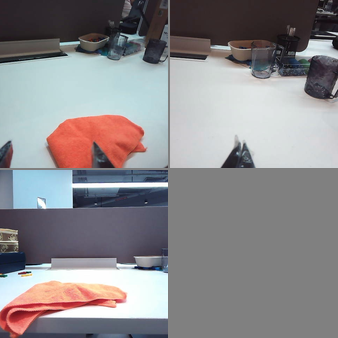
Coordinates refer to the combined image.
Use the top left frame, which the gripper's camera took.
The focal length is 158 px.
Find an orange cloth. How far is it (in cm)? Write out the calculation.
Location: (99, 139)
Opposite edges: (46, 141), (140, 141)
Size in pixels = 140 - 46 = 94 px
True size ≈ 20.2 cm
Depth = focal length · true size / size in pixels = 158 · 20.2 / 94 = 34.0 cm
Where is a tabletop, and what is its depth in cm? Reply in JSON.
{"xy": [57, 87], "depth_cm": 50.4}
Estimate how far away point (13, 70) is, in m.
0.58
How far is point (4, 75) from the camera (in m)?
0.54
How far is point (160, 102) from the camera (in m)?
0.48
